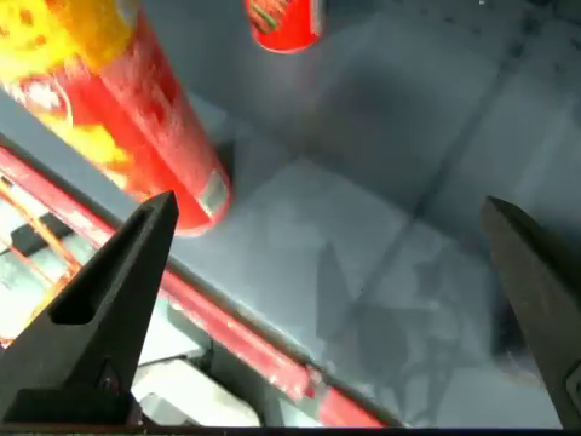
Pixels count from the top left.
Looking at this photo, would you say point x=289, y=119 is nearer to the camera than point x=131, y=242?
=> Nope
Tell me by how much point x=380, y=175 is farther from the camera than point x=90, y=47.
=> Approx. 171 millimeters
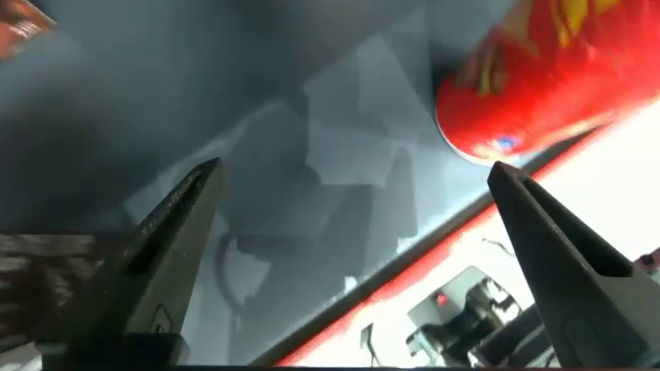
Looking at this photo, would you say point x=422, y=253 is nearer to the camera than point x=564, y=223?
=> Nope
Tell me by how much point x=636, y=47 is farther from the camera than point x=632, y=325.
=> Approx. 25 millimeters
